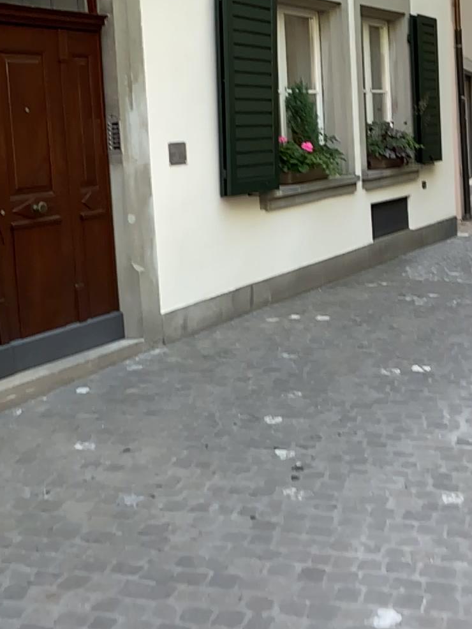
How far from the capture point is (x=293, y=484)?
13.4 feet

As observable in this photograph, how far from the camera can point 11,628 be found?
306 cm

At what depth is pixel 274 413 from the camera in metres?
4.98

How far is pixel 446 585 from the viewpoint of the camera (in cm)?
323

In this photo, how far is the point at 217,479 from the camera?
4.17 m

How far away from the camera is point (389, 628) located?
9.80ft

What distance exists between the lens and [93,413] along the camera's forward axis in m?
5.05

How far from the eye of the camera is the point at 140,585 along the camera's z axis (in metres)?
3.30

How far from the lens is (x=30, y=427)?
16.0 feet
